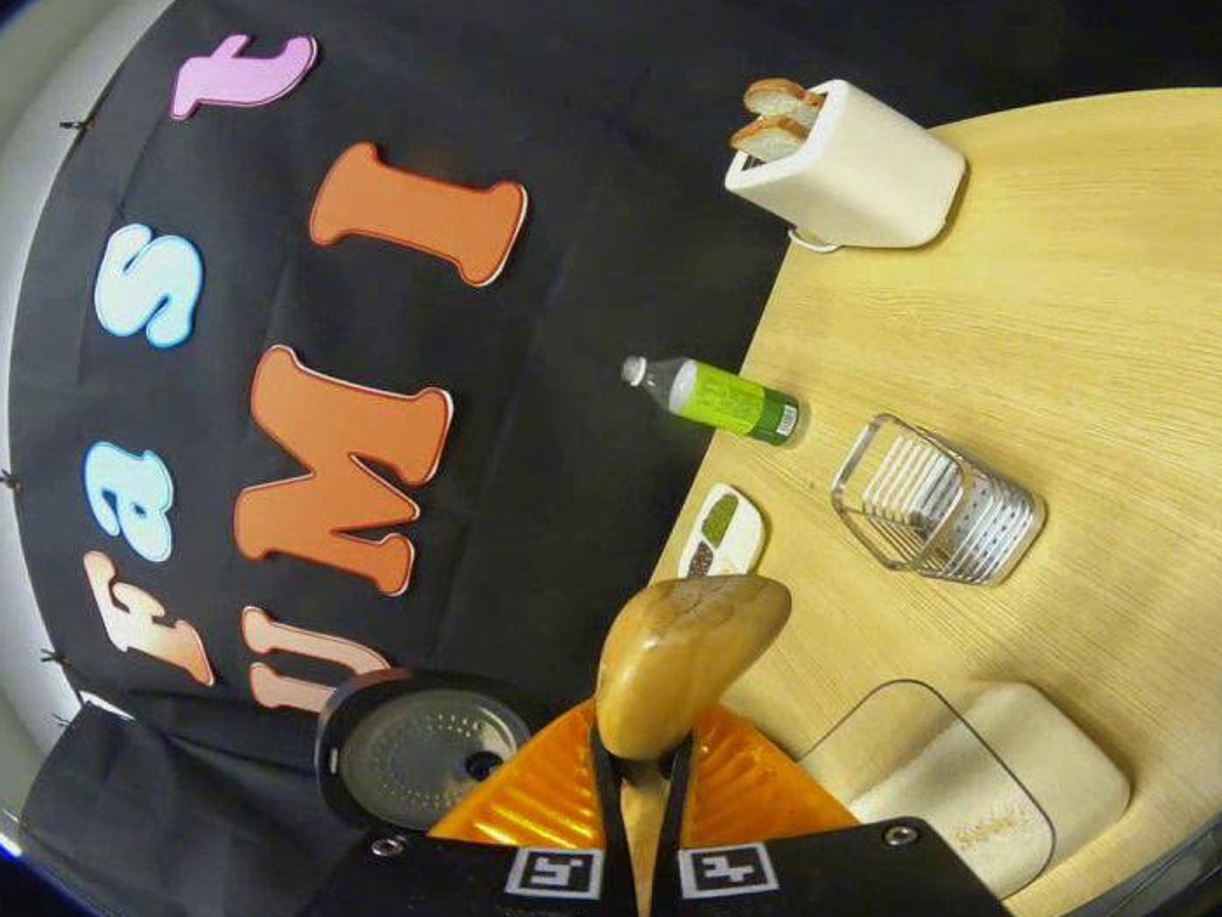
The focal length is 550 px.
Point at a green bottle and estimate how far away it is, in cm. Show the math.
Location: (717, 396)
Edge pixels: (622, 367), (797, 426)
Size in the image = √((797 − 622)² + (426 − 367)²) = 185 px
Physical size ≈ 19.0 cm
Distance from the camera = focal length × physical size ÷ size in the image = 550 × 19.0 ÷ 185 = 56.5 cm
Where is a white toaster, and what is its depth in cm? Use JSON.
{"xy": [853, 168], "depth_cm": 35.9}
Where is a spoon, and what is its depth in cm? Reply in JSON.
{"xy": [678, 661], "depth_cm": 9.8}
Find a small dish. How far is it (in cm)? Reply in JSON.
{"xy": [717, 532], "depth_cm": 66.7}
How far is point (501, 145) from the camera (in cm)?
61.9
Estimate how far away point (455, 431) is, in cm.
73.3
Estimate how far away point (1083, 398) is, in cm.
26.1
